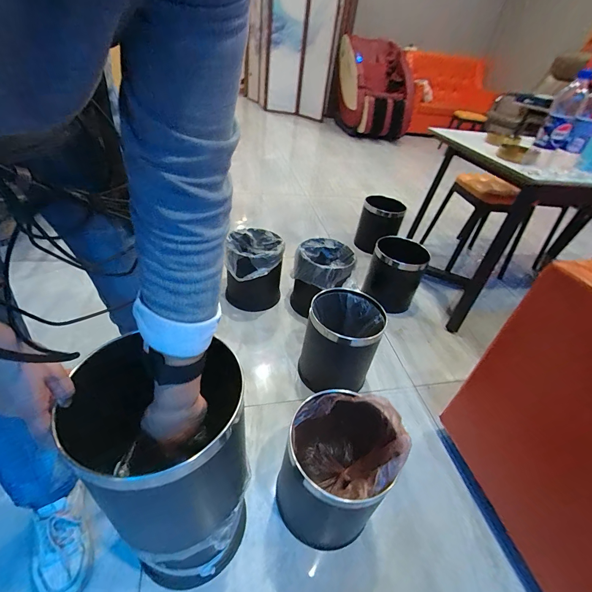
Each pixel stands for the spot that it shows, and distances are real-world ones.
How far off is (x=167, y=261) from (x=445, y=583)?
2.763 feet

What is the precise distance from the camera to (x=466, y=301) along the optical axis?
1.471 meters

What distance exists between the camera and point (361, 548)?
702 mm

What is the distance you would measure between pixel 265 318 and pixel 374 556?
31.39 inches

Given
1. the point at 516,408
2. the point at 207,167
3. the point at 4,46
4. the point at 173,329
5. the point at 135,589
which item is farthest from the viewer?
the point at 516,408

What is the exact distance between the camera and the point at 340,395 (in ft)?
2.292

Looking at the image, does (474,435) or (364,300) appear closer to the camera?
(364,300)

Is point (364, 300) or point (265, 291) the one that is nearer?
point (364, 300)

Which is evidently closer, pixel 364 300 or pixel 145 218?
pixel 145 218

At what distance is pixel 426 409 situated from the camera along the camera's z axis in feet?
3.253

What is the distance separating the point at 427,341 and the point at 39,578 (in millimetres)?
1238

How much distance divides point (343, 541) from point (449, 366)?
0.707 m

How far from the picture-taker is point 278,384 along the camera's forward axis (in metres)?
1.018

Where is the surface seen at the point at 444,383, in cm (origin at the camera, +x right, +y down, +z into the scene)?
(51.0, 30.0, 109.5)

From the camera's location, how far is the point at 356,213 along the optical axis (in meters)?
1.946

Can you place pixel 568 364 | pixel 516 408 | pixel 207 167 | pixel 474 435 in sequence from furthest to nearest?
pixel 474 435, pixel 516 408, pixel 568 364, pixel 207 167

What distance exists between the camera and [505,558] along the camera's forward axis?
0.709 m

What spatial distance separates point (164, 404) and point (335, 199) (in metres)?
1.979

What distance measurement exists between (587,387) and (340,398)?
0.566 meters

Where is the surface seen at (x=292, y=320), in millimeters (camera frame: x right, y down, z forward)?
(-14, 95, 1231)

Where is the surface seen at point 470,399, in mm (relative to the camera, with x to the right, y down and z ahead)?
(642, 381, 1175)

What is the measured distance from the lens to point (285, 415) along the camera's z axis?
0.925 metres

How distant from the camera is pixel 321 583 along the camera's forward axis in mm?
651
